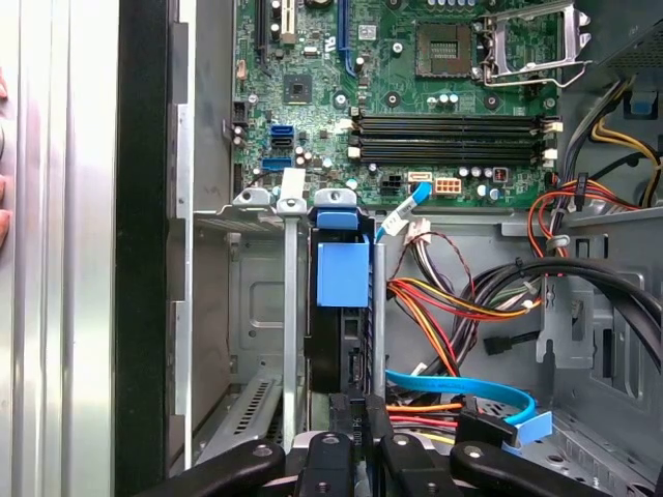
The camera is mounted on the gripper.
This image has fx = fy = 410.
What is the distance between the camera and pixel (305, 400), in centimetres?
The camera is 17.1 centimetres from pixel (305, 400).
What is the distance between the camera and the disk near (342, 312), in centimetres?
The camera is 16.9 centimetres from the disk near (342, 312).
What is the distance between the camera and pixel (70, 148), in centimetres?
The camera is 32.6 centimetres from pixel (70, 148).
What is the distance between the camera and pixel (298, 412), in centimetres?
The camera is 17.1 centimetres from pixel (298, 412).
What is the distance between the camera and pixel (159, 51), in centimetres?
The camera is 15.1 centimetres from pixel (159, 51).
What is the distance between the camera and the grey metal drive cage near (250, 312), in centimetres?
The camera is 32.1 centimetres from the grey metal drive cage near (250, 312).
